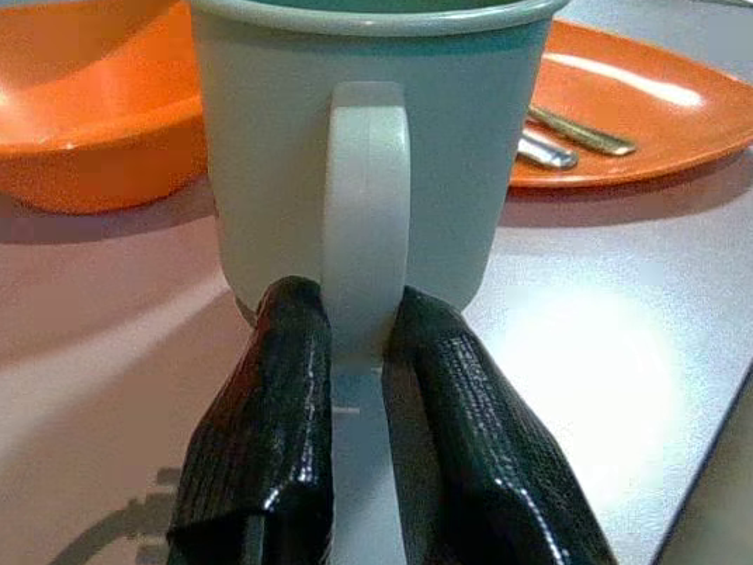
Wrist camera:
If the image were mistakenly rotated 180 degrees, which side of centre would the orange plate at x=686, y=111 land on, left or right?
A: right
B: left
-> B
Ranked by vertical place in the image, with rank 1 nearest the top edge, which of the mug at x=370, y=66 or the handle at x=367, y=165 has the higher-numbered rank?
A: the handle
B: the mug
-> A
